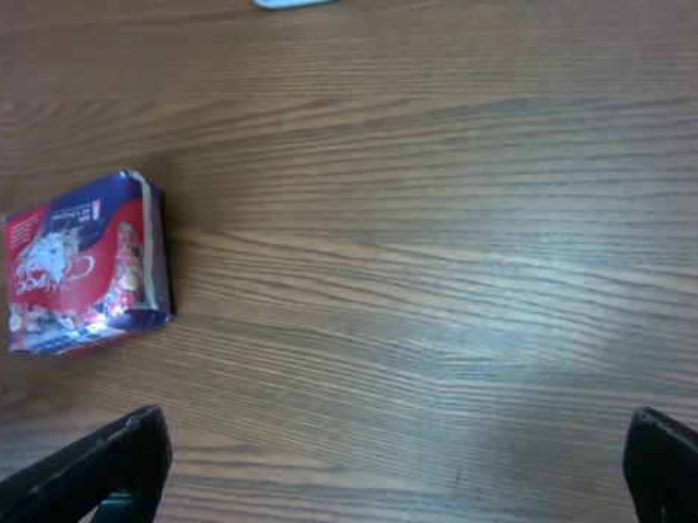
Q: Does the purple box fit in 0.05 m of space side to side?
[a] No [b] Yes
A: a
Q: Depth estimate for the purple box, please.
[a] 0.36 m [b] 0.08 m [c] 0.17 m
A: a
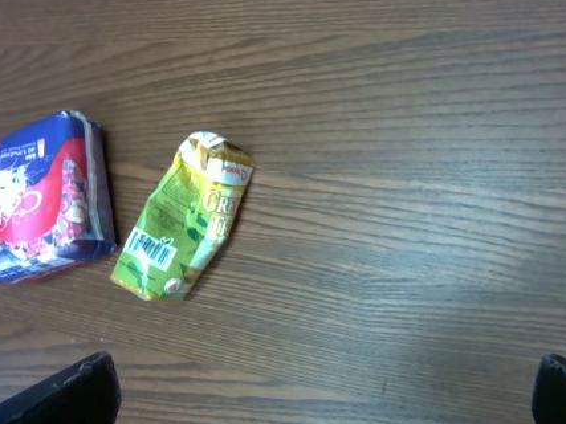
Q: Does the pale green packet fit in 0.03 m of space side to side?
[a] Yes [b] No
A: b
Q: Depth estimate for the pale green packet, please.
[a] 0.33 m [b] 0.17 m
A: a
